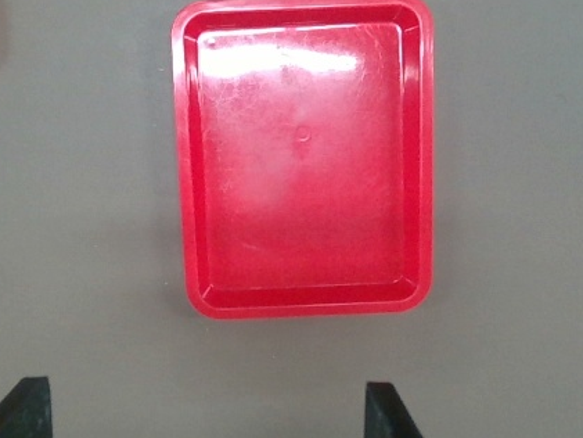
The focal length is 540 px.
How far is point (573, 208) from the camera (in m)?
0.592
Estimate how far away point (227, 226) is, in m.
0.596
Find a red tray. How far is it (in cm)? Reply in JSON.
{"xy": [305, 92], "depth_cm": 57.4}
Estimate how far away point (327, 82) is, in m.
0.573
